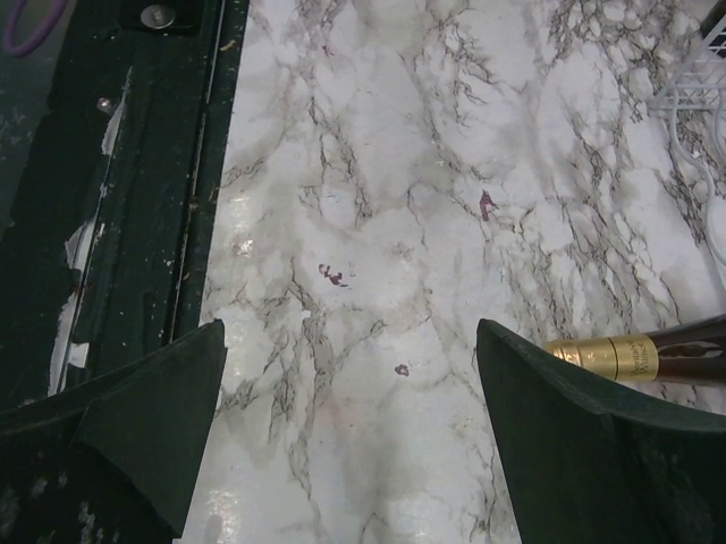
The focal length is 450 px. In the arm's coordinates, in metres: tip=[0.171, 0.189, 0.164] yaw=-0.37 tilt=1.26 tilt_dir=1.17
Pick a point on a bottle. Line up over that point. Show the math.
Bottle: pixel (686, 354)
Going straight down, the gripper lands at: (342, 395)
Error right in the picture: about 0.209 m
Error up in the picture: about 0.017 m
Picture right, in the arm's axes = (cos(yaw), sin(yaw)) = (cos(-0.37), sin(-0.37)) = (0.932, -0.362)
Picture up, in the arm's axes = (-sin(yaw), cos(yaw)) = (0.362, 0.932)
Move = error right * picture right + error up * picture up = 0.209 * (0.932, -0.362) + 0.017 * (0.362, 0.932) = (0.201, -0.060) m
Target = tip + move = (0.171, 0.189) + (0.201, -0.060) = (0.372, 0.129) m
Length of the move = sqrt(0.201^2 + (-0.060)^2) = 0.210 m
Lined up before the move (within 0.02 m)? 0.210 >= 0.02, so no
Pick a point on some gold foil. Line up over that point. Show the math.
Gold foil: pixel (618, 357)
Going straight down, the gripper lands at: (342, 395)
Error right in the picture: about 0.168 m
Error up in the picture: about 0.016 m
Picture right, in the arm's axes = (cos(yaw), sin(yaw)) = (cos(-0.37), sin(-0.37)) = (0.932, -0.362)
Picture up, in the arm's axes = (-sin(yaw), cos(yaw)) = (0.362, 0.932)
Move = error right * picture right + error up * picture up = 0.168 * (0.932, -0.362) + 0.016 * (0.362, 0.932) = (0.162, -0.046) m
Target = tip + move = (0.171, 0.189) + (0.162, -0.046) = (0.333, 0.143) m
Length of the move = sqrt(0.162^2 + (-0.046)^2) = 0.168 m
Lined up before the move (within 0.02 m)? 0.168 >= 0.02, so no
